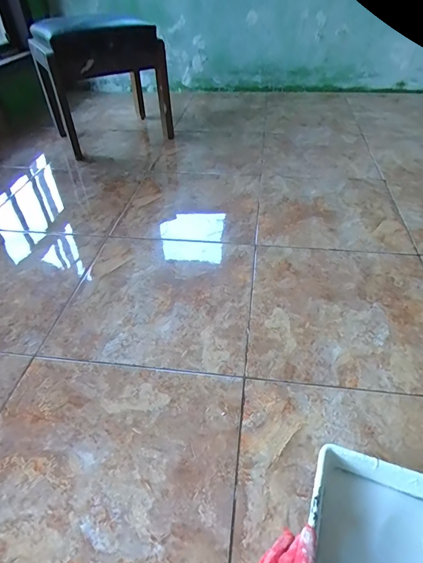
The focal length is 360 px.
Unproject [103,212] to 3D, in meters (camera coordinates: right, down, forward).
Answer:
(-0.327, -0.208, 1.083)

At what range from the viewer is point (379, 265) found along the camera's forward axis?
0.857 metres

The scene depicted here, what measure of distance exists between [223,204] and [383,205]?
474 mm

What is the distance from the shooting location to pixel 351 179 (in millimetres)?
1184

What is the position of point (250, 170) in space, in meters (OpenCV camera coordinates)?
(0.137, -0.389, 1.260)

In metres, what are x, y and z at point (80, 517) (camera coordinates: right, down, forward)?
(-0.177, 0.319, 0.485)

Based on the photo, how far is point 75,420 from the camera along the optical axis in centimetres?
58.8

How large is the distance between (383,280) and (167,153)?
1020 mm

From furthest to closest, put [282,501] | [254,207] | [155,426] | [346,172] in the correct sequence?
[346,172]
[254,207]
[155,426]
[282,501]

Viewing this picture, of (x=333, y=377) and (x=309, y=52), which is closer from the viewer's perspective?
(x=333, y=377)

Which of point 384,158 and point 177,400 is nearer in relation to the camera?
point 177,400

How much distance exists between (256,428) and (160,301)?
342mm

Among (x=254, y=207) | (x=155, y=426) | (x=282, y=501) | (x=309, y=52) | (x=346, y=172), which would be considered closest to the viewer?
(x=282, y=501)

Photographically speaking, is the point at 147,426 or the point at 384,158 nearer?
the point at 147,426

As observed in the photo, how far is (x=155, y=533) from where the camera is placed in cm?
46.8

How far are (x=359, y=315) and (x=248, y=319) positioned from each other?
231 mm

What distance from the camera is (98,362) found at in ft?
2.211

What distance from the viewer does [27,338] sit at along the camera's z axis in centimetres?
72.3

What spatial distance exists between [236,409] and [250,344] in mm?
138

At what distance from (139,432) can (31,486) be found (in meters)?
0.164

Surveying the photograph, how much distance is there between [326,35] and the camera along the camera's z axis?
5.960 ft

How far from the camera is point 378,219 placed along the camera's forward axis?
3.319ft

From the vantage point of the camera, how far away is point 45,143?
5.188 feet
